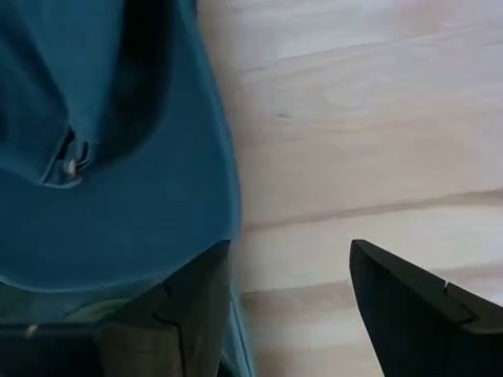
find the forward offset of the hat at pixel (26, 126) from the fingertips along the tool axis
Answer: about 7.6 cm
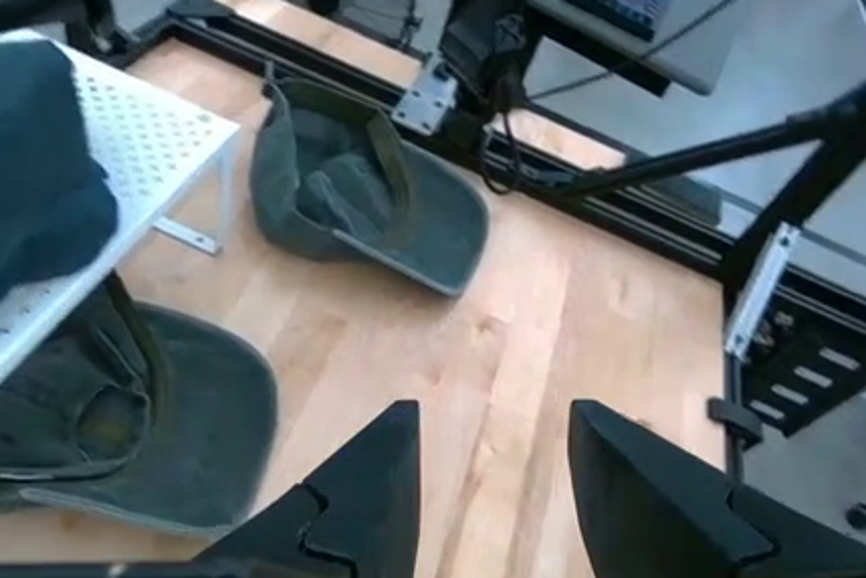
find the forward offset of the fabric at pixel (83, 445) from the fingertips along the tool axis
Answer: about 28.5 cm
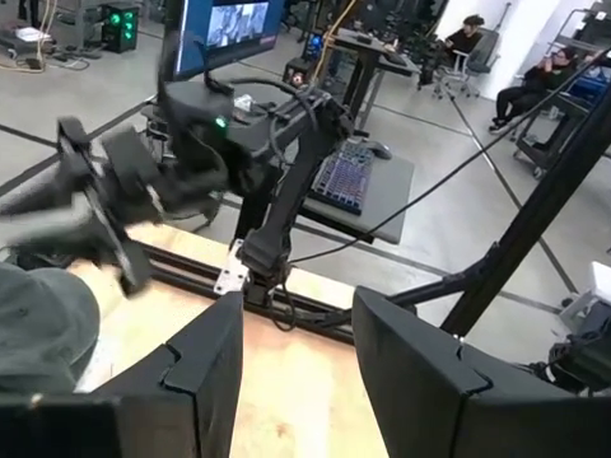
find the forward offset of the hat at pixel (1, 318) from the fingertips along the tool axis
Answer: about 25.0 cm
